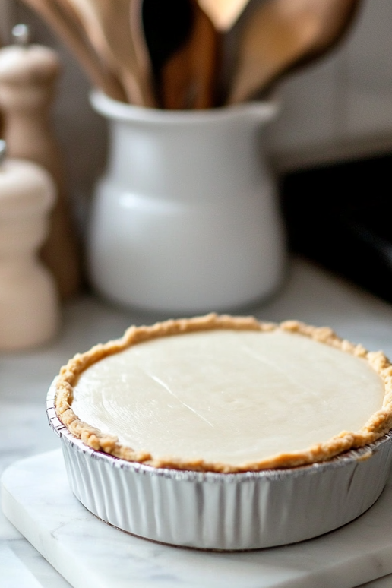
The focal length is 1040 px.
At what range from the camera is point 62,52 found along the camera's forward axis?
41.2 inches

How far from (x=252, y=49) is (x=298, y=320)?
0.84 feet

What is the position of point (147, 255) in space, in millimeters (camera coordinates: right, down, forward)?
(-44, -35, 954)

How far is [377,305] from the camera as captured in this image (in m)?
0.99

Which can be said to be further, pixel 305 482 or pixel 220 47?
pixel 220 47

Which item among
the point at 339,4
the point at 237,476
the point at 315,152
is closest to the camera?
the point at 237,476

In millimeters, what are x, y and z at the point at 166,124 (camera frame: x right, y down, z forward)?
(-25, -146, 911)

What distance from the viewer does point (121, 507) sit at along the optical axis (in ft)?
2.01

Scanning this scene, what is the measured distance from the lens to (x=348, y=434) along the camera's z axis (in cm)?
59

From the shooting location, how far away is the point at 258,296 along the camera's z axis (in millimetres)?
986

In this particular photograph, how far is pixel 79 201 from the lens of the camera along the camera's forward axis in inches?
43.6

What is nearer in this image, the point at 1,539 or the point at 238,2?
the point at 1,539

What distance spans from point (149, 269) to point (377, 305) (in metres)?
0.22

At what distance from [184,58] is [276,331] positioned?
0.32m

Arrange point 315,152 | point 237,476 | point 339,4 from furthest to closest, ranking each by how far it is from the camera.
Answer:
point 315,152
point 339,4
point 237,476

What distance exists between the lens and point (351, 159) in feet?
3.91

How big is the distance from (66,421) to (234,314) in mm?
372

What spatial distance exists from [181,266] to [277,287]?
11 centimetres

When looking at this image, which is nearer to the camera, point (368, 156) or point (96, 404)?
point (96, 404)

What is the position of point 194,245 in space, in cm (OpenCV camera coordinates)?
(0, -4, 94)

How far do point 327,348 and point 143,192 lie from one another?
0.96 ft

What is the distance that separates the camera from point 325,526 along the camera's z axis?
61 cm

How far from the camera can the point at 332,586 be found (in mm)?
594
